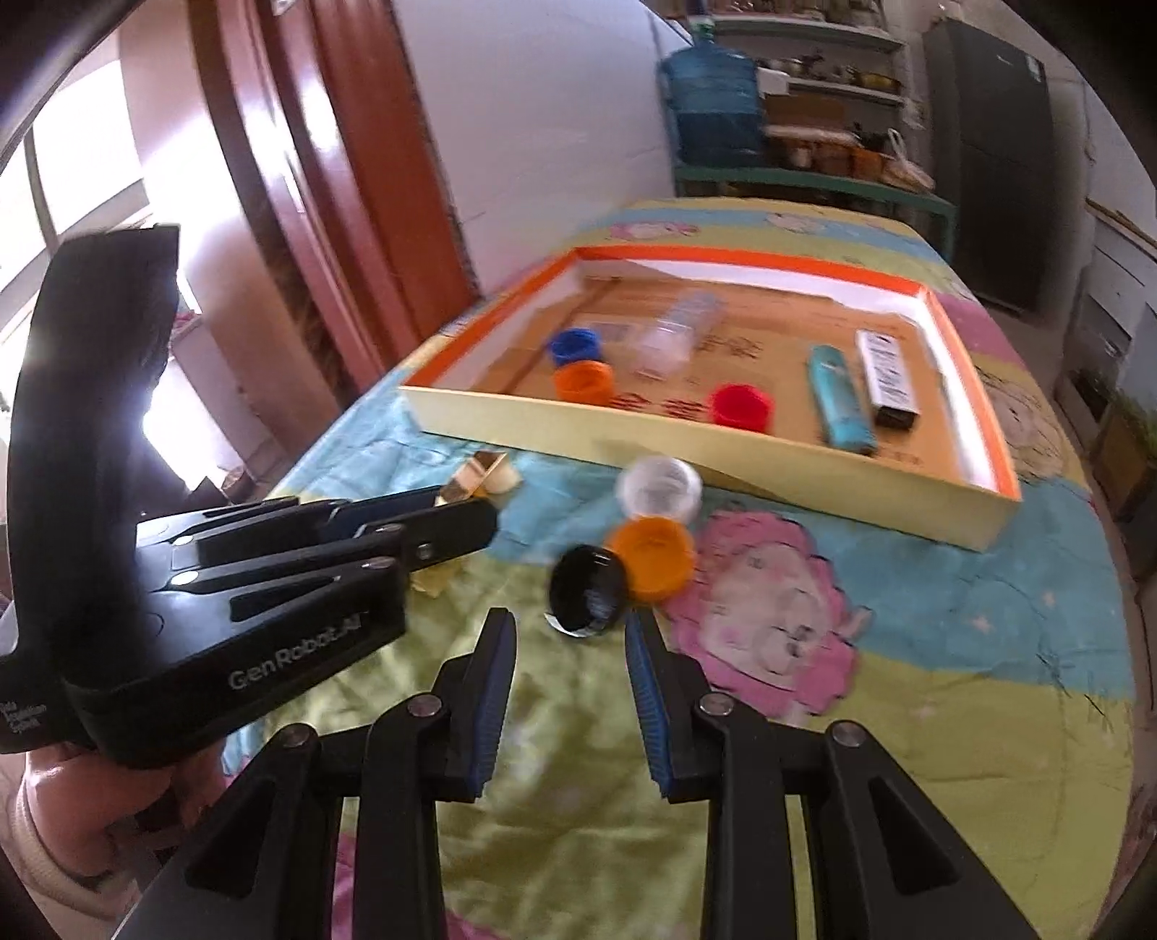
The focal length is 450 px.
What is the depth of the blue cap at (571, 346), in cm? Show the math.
Actual size ~ 3.0 cm
Opposite edges: (550, 350), (599, 342)
Apparent size = sqrt((599 - 550)**2 + (350 - 342)**2) = 50 px
Distance = focal length * actual size / apparent size = 450 * 3.0 / 50 = 27.0 cm
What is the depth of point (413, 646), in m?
0.157
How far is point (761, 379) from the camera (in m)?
0.220
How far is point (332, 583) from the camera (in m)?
0.083
